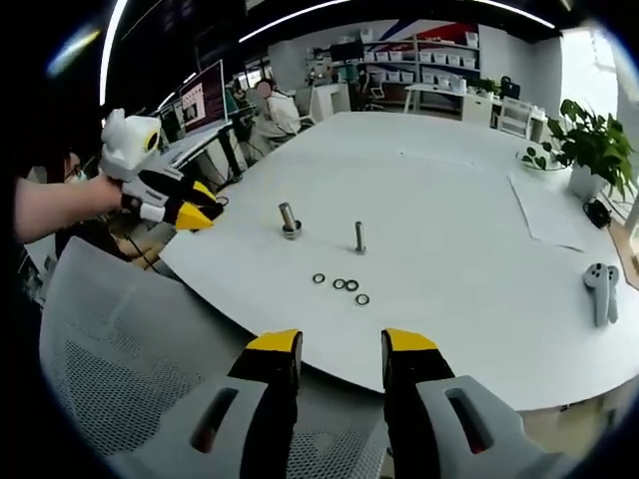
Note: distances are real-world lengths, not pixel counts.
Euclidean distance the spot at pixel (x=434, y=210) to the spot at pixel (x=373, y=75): 633.8cm.
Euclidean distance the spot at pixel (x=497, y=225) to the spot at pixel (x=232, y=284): 51.5cm.
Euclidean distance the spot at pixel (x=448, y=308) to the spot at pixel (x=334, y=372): 16.9cm.
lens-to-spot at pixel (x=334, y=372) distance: 21.2cm.
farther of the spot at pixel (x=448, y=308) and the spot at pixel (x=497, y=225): The spot at pixel (x=497, y=225).
